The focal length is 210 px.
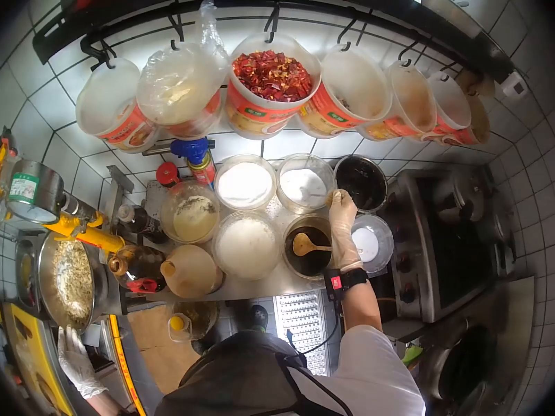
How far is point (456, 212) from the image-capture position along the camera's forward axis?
0.603 metres

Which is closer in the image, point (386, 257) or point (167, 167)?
point (167, 167)

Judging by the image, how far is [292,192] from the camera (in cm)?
66.2

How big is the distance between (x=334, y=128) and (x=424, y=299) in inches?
32.09

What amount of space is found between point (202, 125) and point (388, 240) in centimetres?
63.4

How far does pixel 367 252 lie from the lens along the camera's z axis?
2.129 feet

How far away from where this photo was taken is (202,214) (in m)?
0.630

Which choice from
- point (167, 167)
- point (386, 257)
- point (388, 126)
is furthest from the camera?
point (386, 257)

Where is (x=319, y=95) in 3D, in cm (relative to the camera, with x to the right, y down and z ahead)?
(5.8, -15.5, 26.3)

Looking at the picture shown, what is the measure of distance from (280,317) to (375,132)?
1234 mm

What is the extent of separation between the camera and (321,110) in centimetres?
28.7

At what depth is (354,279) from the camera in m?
0.412

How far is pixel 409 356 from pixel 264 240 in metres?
0.688

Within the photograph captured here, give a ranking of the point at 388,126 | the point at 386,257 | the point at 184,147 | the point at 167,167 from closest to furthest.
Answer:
the point at 388,126
the point at 184,147
the point at 167,167
the point at 386,257

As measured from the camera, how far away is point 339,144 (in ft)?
2.043

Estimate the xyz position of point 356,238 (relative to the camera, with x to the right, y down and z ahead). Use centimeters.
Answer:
(25.4, 9.8, 65.3)

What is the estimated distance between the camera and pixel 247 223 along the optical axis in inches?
23.25

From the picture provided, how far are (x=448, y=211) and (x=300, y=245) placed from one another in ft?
1.986

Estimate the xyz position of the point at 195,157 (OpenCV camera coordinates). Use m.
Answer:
(-0.198, -0.121, 0.479)

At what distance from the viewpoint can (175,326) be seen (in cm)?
74.0

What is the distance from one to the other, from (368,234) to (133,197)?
916 mm

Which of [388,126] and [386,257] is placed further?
[386,257]
